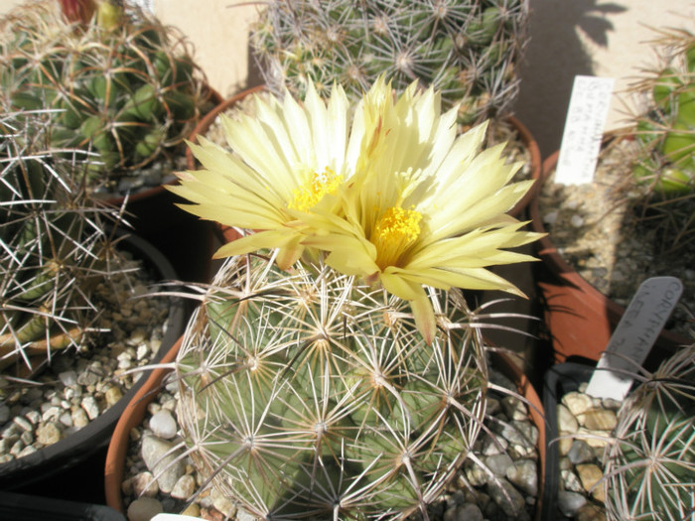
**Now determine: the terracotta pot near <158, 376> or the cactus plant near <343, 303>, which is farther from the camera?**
terracotta pot

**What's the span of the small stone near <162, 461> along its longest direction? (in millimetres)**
14

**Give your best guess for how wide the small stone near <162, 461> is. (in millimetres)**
9

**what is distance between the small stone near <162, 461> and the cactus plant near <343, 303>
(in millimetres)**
77

